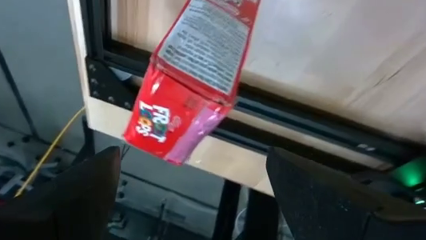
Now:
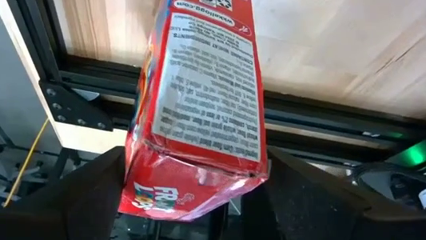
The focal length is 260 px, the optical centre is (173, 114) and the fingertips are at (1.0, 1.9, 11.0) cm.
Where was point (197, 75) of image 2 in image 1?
[198, 33]
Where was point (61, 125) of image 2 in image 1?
[93, 101]
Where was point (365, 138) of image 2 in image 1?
[362, 151]
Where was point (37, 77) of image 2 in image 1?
[84, 53]
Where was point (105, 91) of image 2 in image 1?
[136, 73]
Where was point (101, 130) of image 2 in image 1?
[126, 110]
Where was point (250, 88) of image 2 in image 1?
[236, 52]
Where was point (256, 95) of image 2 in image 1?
[240, 58]
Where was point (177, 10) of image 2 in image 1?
out of view
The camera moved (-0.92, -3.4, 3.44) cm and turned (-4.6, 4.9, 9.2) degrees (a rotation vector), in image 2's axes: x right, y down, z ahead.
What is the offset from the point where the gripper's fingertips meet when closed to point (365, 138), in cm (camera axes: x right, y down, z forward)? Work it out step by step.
Match in image 1: (362, 151)
Lens distortion: small
Without the rotation = (362, 151) rotated by (4.6, -4.9, -9.2) degrees = (331, 101)
Parallax in y = 101 − 138 = -37 px
Pixels from centre = 101 − 114 = -13 px
Depth = (focal length × move down − pixels from centre × move ahead) / parallax = (260 × (-3.4) − (-13) × 3.44) / (-37) = (-884 − (-44.72)) / (-37) = -839.28 / (-37) = 22.7 cm
Right of the camera ≈ 17.0 cm
Down from the camera ≈ 2.1 cm
From the fingertips = (right, down, depth) − fingertips = (17.0, 2.1, 22.7) − (1.0, 1.9, 11.0) = (16.0, 0.2, 11.7) cm
Would the fingertips close on that exact spot? no
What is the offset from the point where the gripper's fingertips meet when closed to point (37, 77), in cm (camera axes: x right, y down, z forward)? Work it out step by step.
Match in image 1: (84, 53)
Lens distortion: small
Without the rotation = (84, 53) rotated by (4.6, -4.9, -9.2) degrees = (45, 46)
Parallax in y = 46 − 77 = -31 px
Pixels from centre = 46 − 114 = -68 px
Depth = (focal length × move down − pixels from centre × move ahead) / parallax = (260 × (-3.4) − (-68) × 3.44) / (-31) = (-884 − (-233.92)) / (-31) = -650.08 / (-31) = 21.0 cm
Right of the camera = (x − centre x) × depth / focal length = (37 − 173) × 21.0 / 260 = -11.0 cm
Down from the camera = (y − centre y) × depth / focal length = (77 − 114) × 21.0 / 260 = -3.0 cm
From the fingertips = (right, down, depth) − fingertips = (-11.0, -3.0, 21.0) − (1.0, 1.9, 11.0) = (-12.0, -4.9, 10.0) cm
Would the fingertips close on that exact spot? no
